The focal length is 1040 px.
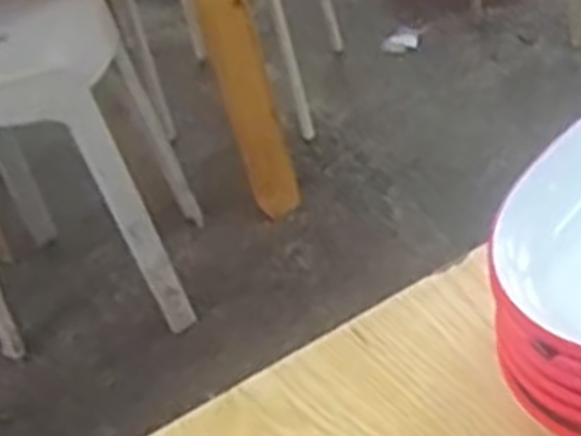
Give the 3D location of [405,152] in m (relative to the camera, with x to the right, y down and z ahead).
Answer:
(0.213, -0.122, 1.918)

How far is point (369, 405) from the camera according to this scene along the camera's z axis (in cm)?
47.8

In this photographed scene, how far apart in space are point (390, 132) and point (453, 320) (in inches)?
57.31

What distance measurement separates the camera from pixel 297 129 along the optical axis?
6.534 ft

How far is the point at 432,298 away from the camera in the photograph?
1.692 feet

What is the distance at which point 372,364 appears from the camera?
19.53 inches

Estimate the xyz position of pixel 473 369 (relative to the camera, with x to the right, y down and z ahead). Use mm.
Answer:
(84, 71, 476)

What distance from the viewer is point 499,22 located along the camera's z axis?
2.299 meters

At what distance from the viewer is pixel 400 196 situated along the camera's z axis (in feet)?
6.088

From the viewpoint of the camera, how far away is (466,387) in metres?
0.469

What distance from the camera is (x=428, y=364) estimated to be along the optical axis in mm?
487

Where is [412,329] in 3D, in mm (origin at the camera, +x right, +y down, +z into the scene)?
(59, 55, 504)

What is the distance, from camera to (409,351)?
49.6cm
